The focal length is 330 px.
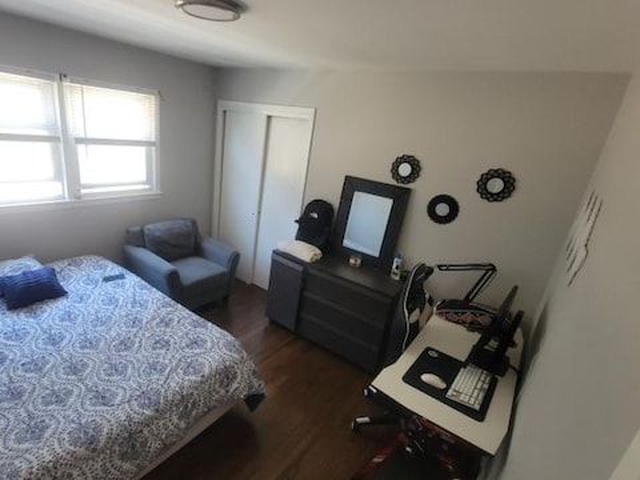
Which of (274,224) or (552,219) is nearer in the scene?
(552,219)

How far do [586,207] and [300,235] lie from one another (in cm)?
209

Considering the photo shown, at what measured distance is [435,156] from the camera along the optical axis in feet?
8.77

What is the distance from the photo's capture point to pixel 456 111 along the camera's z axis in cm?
255

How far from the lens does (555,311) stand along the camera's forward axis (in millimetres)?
1601

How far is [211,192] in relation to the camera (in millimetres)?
4035

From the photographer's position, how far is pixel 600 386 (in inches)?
27.8

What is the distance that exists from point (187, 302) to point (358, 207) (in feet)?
5.87

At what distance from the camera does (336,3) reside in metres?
1.31

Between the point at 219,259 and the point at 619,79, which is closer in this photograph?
the point at 619,79

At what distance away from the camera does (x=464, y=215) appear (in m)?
2.63

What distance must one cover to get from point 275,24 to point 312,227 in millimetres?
1784

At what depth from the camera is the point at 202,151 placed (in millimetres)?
3761

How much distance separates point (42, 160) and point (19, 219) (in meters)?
0.52

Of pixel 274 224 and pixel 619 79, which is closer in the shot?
pixel 619 79

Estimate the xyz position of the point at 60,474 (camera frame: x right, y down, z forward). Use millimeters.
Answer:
(-1034, 931, 1234)

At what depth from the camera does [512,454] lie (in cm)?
128

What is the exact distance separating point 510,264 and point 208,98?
3.33 meters

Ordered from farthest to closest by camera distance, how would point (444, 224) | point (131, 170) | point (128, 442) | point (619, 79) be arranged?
point (131, 170)
point (444, 224)
point (619, 79)
point (128, 442)

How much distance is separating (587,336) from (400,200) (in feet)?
6.57

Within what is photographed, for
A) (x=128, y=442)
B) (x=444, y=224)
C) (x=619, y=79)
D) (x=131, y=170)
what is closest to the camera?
(x=128, y=442)

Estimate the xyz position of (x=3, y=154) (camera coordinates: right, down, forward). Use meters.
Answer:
(-2.46, -0.67, 2.36)

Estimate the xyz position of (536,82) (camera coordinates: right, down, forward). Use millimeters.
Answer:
(1352, -1000, 2270)
